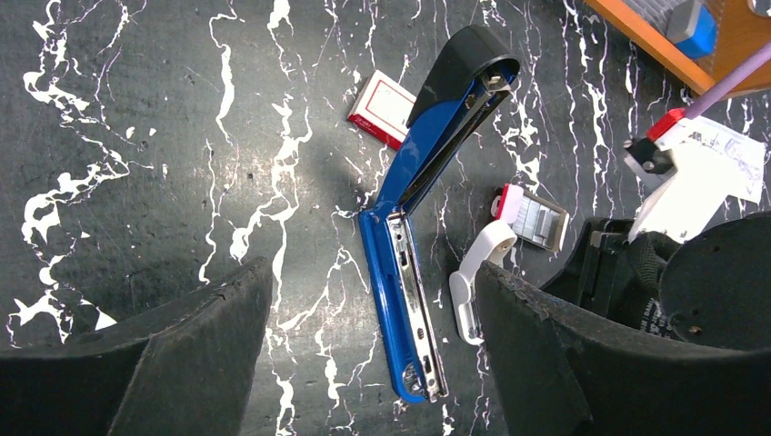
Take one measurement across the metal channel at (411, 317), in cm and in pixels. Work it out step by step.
True span ≈ 13.3 cm
Edge pixels: (389, 216), (429, 400)
Apparent span = sqrt((429 - 389)^2 + (400 - 216)^2) = 188 px
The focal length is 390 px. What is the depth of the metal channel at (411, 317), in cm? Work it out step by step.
Depth = focal length * true span / apparent span = 390 * 13.3 / 188 = 27.6 cm
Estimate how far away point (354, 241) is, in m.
0.290
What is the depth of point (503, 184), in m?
0.348
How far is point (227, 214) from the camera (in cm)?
25.5
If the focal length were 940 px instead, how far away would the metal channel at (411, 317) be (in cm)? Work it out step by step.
Depth = focal length * true span / apparent span = 940 * 13.3 / 188 = 66.5 cm
